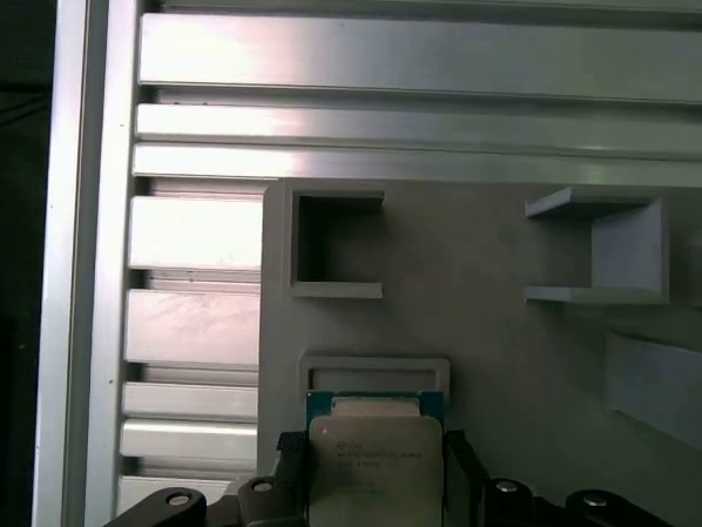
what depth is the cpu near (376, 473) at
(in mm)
About 146 millimetres
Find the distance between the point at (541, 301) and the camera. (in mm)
About 190 millimetres
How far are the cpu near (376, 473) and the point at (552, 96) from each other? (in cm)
About 16.6 centimetres
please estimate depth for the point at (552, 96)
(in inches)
About 7.8 inches
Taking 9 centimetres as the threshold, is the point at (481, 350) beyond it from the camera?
Yes
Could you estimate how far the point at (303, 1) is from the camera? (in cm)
About 20.1 centimetres
